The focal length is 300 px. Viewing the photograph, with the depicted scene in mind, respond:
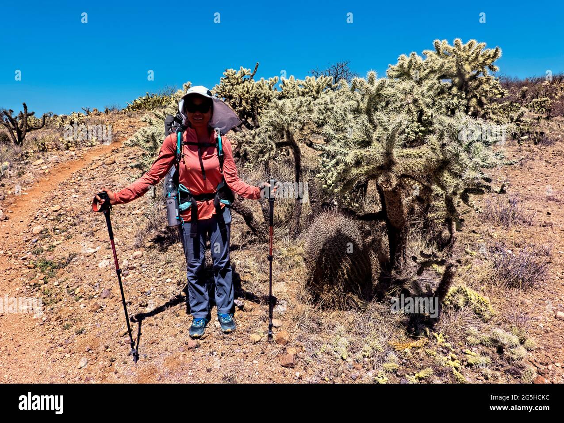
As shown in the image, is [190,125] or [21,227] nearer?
[190,125]

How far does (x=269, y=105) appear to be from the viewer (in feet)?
21.8

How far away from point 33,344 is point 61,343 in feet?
1.06

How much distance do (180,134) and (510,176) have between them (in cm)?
725

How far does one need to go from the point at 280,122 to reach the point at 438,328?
3575mm

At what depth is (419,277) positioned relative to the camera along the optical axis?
364 cm

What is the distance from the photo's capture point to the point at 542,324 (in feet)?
9.70

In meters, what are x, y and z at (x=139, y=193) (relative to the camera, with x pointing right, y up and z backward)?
(-1.37, 0.17, -2.90)

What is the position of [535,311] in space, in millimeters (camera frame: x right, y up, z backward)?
(2640, -1045, -3117)

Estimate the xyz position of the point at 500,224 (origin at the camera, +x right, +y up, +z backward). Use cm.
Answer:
(346, -20, -474)

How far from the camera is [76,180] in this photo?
310 inches

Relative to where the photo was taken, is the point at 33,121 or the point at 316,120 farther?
the point at 33,121

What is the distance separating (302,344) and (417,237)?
2.50 metres

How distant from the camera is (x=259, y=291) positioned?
12.7 feet

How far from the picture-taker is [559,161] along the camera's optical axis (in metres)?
7.45

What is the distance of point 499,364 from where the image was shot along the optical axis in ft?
8.64

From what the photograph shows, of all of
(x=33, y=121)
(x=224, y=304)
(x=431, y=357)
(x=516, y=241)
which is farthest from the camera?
(x=33, y=121)

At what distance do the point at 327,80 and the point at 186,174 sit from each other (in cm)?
553

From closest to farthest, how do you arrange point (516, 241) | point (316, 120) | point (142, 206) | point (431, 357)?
point (431, 357) < point (516, 241) < point (316, 120) < point (142, 206)

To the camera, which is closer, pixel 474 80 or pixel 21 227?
pixel 474 80

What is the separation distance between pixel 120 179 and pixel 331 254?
6473 millimetres

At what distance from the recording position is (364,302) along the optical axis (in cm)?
338

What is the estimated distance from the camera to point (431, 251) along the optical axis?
415 centimetres
